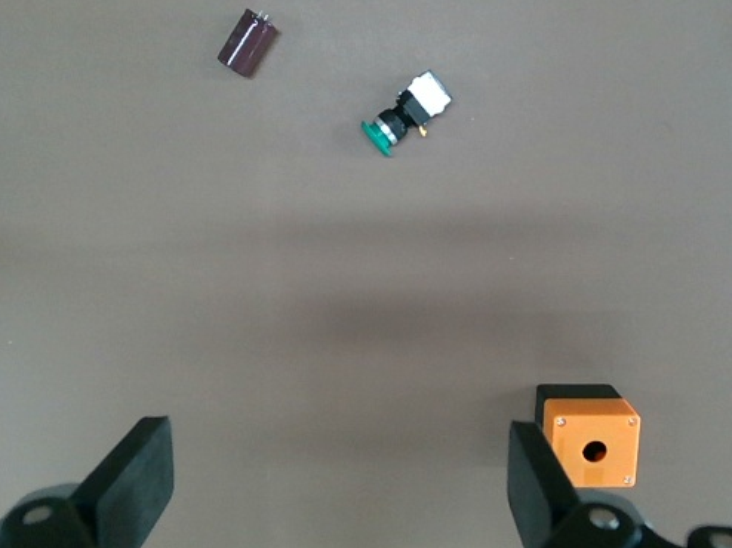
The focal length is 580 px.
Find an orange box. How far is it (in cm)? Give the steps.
Pixel: (591, 433)
Edge pixels: (591, 399), (591, 486)
Size in pixels = 486 - 399 = 87 px
True size ≈ 7.8 cm
Distance from the camera = focal length · true size / size in pixels = 580 · 7.8 / 87 = 52.0 cm
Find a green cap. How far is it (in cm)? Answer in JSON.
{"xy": [371, 129], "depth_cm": 50.4}
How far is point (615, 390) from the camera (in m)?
0.567
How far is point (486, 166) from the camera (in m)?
0.529
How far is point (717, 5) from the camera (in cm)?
50.1
